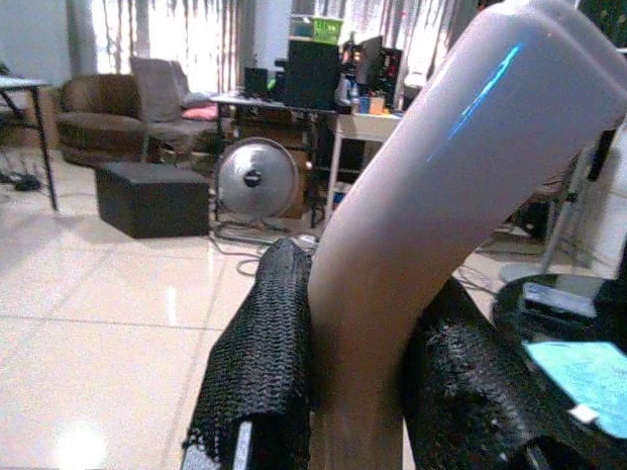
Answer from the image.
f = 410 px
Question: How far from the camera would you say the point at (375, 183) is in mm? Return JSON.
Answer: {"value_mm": 65}

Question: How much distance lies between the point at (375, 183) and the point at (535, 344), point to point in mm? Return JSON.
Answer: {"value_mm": 890}

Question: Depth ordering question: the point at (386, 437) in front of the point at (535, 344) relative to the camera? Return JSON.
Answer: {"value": true}

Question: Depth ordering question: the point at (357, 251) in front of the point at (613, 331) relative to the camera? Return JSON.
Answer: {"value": true}

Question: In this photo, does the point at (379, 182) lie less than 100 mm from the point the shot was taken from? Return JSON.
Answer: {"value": true}

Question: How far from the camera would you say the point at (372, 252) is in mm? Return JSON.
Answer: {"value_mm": 62}

